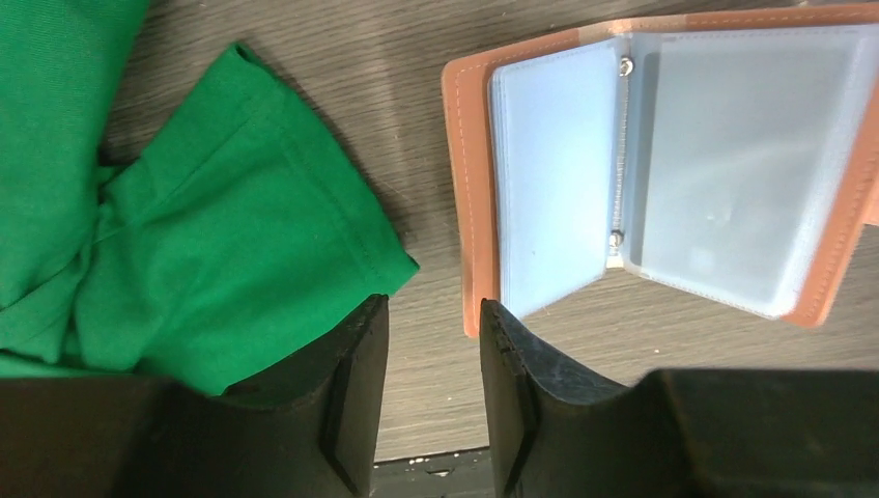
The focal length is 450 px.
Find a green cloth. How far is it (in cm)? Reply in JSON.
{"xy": [233, 246], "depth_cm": 18.6}
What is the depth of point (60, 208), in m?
0.144
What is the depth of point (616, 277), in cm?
21.4
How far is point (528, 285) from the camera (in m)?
0.168
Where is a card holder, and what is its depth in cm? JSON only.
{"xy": [673, 135], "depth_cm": 15.8}
